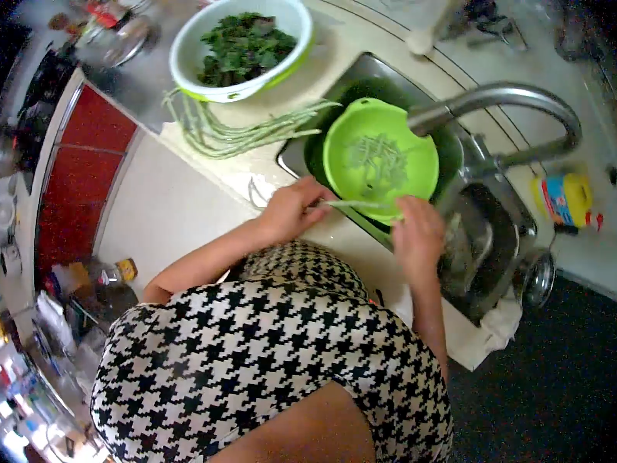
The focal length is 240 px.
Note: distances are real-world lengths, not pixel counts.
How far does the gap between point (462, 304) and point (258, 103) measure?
70.6cm

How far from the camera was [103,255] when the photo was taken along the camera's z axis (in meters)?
1.34

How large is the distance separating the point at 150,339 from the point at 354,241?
1.408 ft

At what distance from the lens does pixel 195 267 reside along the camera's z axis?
0.31 meters

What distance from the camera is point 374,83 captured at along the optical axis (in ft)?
1.68

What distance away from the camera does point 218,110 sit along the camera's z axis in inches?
18.76

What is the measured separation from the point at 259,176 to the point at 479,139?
52.3 cm

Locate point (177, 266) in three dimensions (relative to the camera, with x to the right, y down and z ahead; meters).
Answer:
(-0.197, 0.052, 0.315)

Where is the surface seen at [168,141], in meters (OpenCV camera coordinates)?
(-0.355, -0.232, 0.498)

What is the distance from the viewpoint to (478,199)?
1.630 feet

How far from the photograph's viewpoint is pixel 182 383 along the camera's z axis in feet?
0.46

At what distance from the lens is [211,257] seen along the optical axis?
0.32 m

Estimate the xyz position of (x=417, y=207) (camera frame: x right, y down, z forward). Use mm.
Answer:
(165, -36, 329)

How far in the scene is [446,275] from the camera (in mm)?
498

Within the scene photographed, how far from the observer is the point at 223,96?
0.38 m
